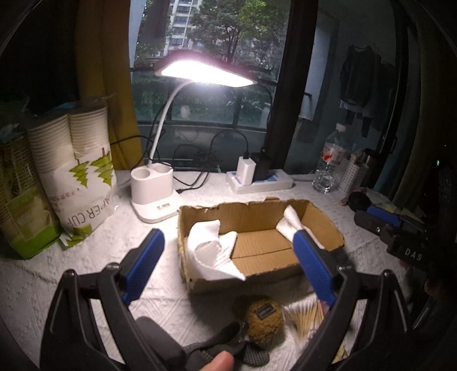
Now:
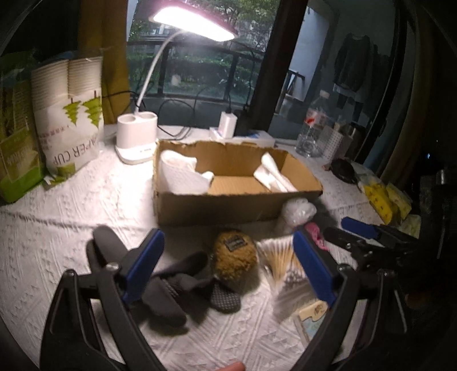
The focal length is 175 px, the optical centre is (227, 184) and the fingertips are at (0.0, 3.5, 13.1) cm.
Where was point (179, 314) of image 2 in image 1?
out of view
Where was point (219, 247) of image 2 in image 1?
[251, 316]
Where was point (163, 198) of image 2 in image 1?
[196, 282]
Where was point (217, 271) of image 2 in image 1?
[248, 336]
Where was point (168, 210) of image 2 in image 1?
[200, 288]
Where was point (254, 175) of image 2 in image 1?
[276, 228]
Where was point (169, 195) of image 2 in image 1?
[202, 281]
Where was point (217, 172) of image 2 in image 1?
[240, 229]
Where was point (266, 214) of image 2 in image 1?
[291, 274]
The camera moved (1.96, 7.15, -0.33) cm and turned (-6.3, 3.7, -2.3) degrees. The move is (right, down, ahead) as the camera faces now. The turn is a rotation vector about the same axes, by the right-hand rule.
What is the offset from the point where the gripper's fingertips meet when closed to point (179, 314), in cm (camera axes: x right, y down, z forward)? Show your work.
Same point in image 1: out of view, so can't triangulate
Estimated depth ≈ 12.1 cm
Right of the camera ≈ -4.3 cm
Down from the camera ≈ 11.7 cm
Offset = (right, down, depth) − fingertips = (-4.3, 11.7, 12.1) − (0.0, 3.5, 13.1) = (-4.3, 8.2, -1.0) cm
If I closed now, would that point be between the fingertips? no
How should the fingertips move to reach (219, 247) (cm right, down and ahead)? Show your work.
Same point in image 1: (251, 316)
Lens distortion: too large to triangulate
Estimated depth ≈ 18.9 cm
Right of the camera ≈ -0.9 cm
Down from the camera ≈ 7.1 cm
Offset = (right, down, depth) − fingertips = (-0.9, 7.1, 18.9) − (0.0, 3.5, 13.1) = (-0.9, 3.6, 5.8) cm
If I closed now, would that point be between the fingertips? no
